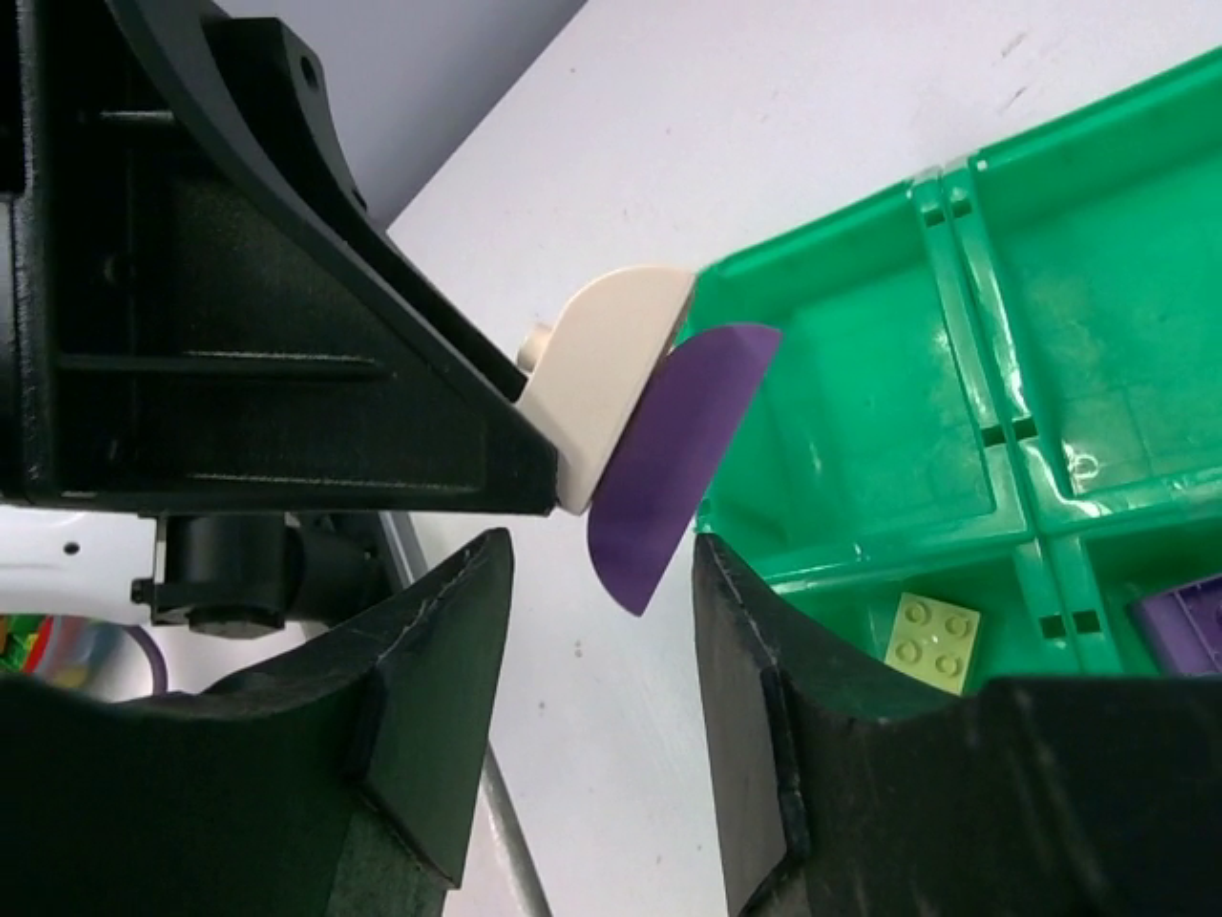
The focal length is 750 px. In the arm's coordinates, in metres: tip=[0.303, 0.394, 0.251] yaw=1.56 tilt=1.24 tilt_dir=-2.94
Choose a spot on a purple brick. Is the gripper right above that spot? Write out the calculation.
Purple brick: pixel (1177, 619)
Going straight down, the gripper lands at: (612, 550)
Gap right in the picture: about 0.101 m
Gap up in the picture: about -0.004 m
Picture right, in the arm's axes = (cos(yaw), sin(yaw)) = (cos(1.56), sin(1.56)) = (0.011, 1.000)
Picture up, in the arm's axes = (-sin(yaw), cos(yaw)) = (-1.000, 0.011)
Move = gap right * picture right + gap up * picture up = 0.101 * (0.011, 1.000) + (-0.004) * (-1.000, 0.011) = (0.005, 0.101) m
New position = tip + move = (0.303, 0.394) + (0.005, 0.101) = (0.308, 0.495) m
Length of the move = sqrt(0.005^2 + 0.101^2) = 0.101 m
Lined up (within 0.02 m)? 0.101 >= 0.02, so no
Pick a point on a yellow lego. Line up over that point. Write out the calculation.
Yellow lego: pixel (930, 644)
Going straight down, the gripper lands at: (612, 550)
Gap right in the picture: about 0.017 m
Gap up in the picture: about -0.009 m
Picture right, in the arm's axes = (cos(yaw), sin(yaw)) = (cos(1.56), sin(1.56)) = (0.011, 1.000)
Picture up, in the arm's axes = (-sin(yaw), cos(yaw)) = (-1.000, 0.011)
Move = gap right * picture right + gap up * picture up = 0.017 * (0.011, 1.000) + (-0.009) * (-1.000, 0.011) = (0.009, 0.017) m
New position = tip + move = (0.303, 0.394) + (0.009, 0.017) = (0.312, 0.411) m
Length of the move = sqrt(0.009^2 + 0.017^2) = 0.019 m
Lined up to begin with (within 0.02 m)? 0.019 < 0.02, so yes
